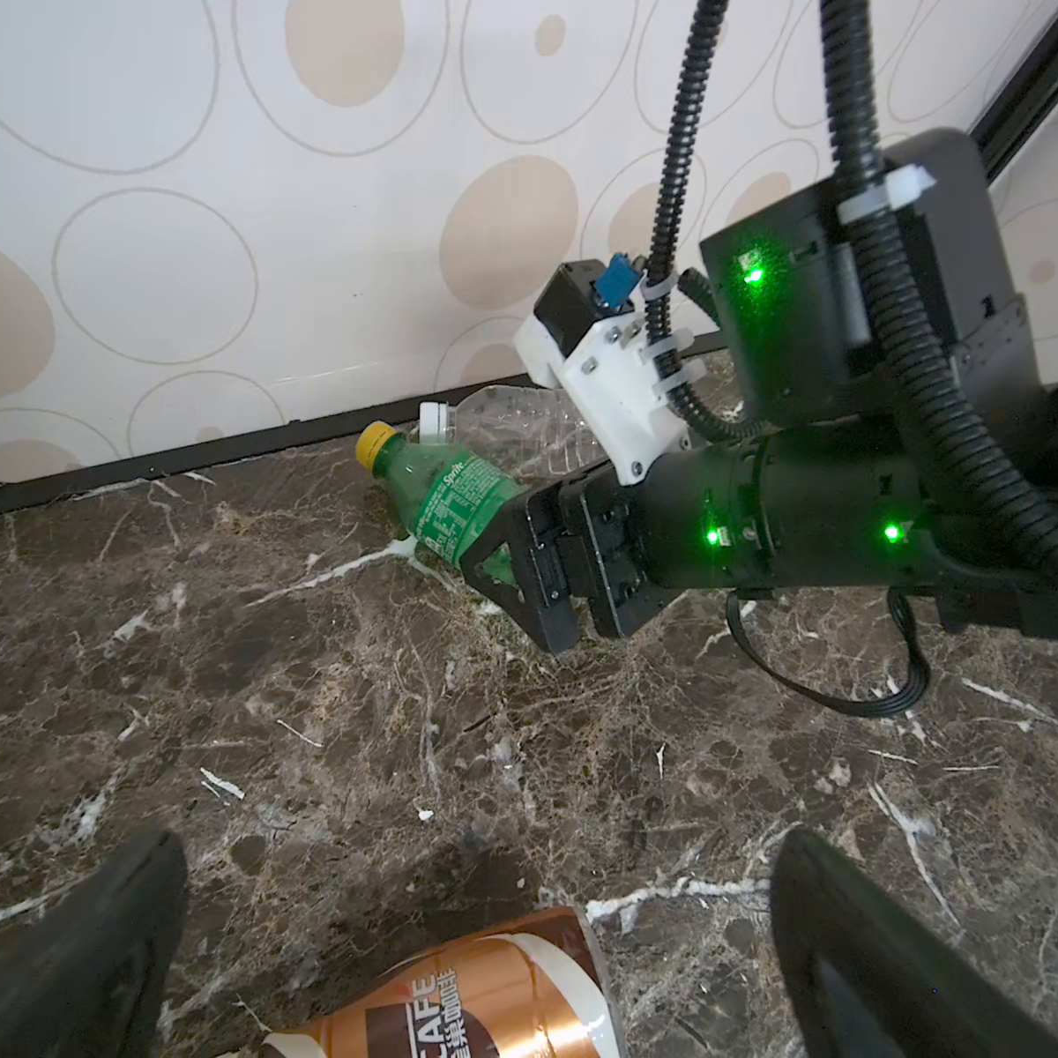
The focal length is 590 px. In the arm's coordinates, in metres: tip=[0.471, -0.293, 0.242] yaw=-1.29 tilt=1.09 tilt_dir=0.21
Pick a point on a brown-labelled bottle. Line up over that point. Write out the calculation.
Brown-labelled bottle: pixel (462, 999)
Going straight down, the gripper lands at: (403, 942)
Offset right in the picture ≈ 0.021 m
Offset up in the picture ≈ -0.018 m
Picture right, in the arm's axes = (cos(yaw), sin(yaw)) = (cos(-1.29), sin(-1.29)) = (0.277, -0.961)
Picture up, in the arm's axes = (-sin(yaw), cos(yaw)) = (0.961, 0.277)
Move = offset right × picture right + offset up × picture up = 0.021 × (0.277, -0.961) + (-0.018) × (0.961, 0.277) = (-0.011, -0.025) m
New position = tip + move = (0.471, -0.293) + (-0.011, -0.025) = (0.460, -0.318) m
Length of the move = √((-0.011)² + (-0.025)²) = 0.027 m
Lined up before the move (within 0.02 m)? 0.027 ≥ 0.02, so no
